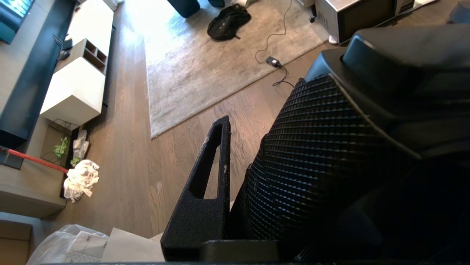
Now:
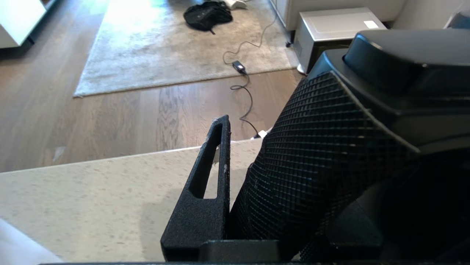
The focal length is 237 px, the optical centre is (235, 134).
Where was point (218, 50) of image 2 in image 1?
[249, 53]
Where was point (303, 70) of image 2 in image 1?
[335, 40]
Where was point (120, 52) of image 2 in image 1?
[170, 88]
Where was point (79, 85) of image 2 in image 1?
[151, 128]
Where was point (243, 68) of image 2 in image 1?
[277, 62]
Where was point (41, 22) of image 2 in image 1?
[105, 87]
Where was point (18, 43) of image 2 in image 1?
[99, 111]
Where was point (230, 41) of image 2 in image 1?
[256, 39]
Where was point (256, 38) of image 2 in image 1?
[279, 25]
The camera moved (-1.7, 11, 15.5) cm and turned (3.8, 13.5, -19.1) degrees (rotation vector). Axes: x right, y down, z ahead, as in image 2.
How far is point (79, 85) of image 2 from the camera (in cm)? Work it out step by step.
Same point in image 1: (151, 128)
Lens distortion: small
With the camera's turn undone = (151, 128) rotated by (-3.8, -13.5, 19.1) degrees = (88, 103)
Disparity in y = 103 − 85 = 18 px
Pixels from centre = 103 − 134 = -31 px
Depth = (focal length × move down − pixels from centre × move ahead) ÷ disparity = (237 × 11 − (-31) × 15.5) ÷ 18 = (2607 − (-480.5)) ÷ 18 = 3087.5 ÷ 18 = 171.5 cm
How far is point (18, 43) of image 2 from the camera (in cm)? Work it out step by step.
Same point in image 1: (99, 111)
Lens distortion: small
With the camera's turn undone = (99, 111) rotated by (-3.8, -13.5, 19.1) degrees = (31, 63)
Disparity in y = 63 − 43 = 20 px
Pixels from centre = 63 − 134 = -71 px
Depth = (focal length × move down − pixels from centre × move ahead) ÷ disparity = (237 × 11 − (-71) × 15.5) ÷ 20 = (2607 − (-1100.5)) ÷ 20 = 3707.5 ÷ 20 = 185.4 cm
